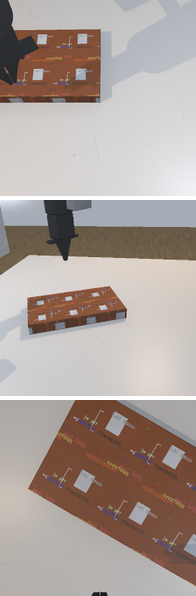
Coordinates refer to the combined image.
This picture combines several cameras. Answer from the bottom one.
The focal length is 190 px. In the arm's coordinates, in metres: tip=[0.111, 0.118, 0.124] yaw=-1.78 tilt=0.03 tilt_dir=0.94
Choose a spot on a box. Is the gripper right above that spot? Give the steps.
Box: at (142, 487)
Where the gripper would land: (107, 545)
Gap right in the picture ≈ 0.042 m
Gap up in the picture ≈ 0.073 m
Picture right, in the arm's axes = (cos(yaw), sin(yaw)) = (cos(-1.78), sin(-1.78)) = (-0.208, -0.978)
Picture up, in the arm's axes = (-sin(yaw), cos(yaw)) = (0.978, -0.208)
Move = gap right · picture right + gap up · picture up = 0.042 · (-0.208, -0.978) + 0.073 · (0.978, -0.208) = (0.063, -0.056) m
Goal = tip + move = (0.111, 0.118) + (0.063, -0.056) = (0.174, 0.062) m
Distance to move = √(0.063² + (-0.056)²) = 0.084 m
Lined up (within 0.02 m)? 0.084 ≥ 0.02, so no
